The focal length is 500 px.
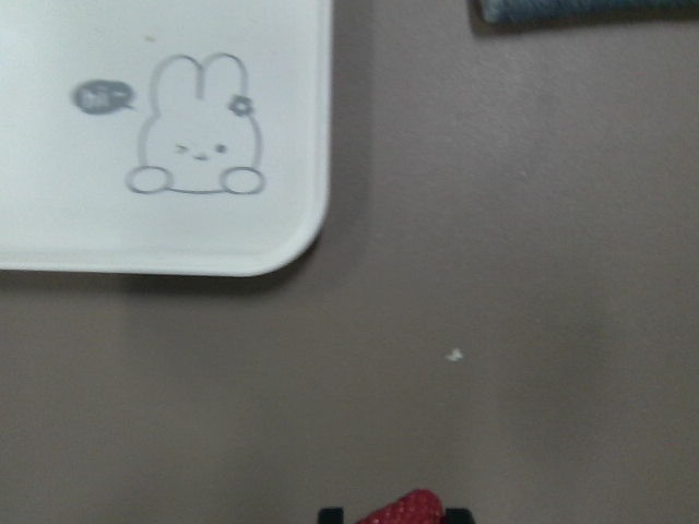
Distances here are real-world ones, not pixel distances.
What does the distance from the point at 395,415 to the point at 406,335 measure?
3.2 centimetres

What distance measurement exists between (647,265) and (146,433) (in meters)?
0.217

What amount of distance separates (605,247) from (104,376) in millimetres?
216

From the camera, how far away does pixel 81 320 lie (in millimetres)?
219

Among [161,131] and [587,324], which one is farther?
[161,131]

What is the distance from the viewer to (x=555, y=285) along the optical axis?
205 mm

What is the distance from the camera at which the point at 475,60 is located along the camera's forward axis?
0.715 ft

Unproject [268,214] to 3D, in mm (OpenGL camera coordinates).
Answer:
(-35, 20, -216)

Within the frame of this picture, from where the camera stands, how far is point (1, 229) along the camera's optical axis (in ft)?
0.739

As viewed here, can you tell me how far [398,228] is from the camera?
0.212 m

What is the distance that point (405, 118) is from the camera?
21.7 cm

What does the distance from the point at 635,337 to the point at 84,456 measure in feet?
0.759

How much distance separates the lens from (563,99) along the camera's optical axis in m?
0.213

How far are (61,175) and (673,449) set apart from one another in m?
0.279

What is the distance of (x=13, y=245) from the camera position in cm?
22.3

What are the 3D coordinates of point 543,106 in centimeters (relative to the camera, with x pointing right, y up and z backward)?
(8.1, 6.5, -21.3)

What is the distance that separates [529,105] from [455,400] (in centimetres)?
12.7

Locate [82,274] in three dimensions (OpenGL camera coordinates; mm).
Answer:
(-118, -6, -221)

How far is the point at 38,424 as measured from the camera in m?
0.216

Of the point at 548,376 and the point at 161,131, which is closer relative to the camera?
the point at 548,376
